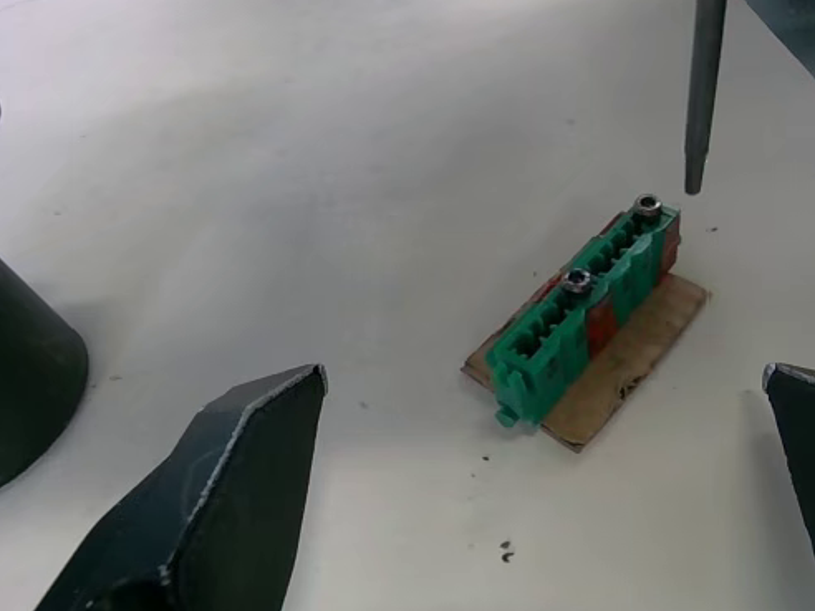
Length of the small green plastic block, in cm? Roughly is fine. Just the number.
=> 5
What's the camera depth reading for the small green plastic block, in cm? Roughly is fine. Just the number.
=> 10
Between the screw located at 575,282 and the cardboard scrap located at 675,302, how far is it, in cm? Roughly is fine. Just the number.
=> 3
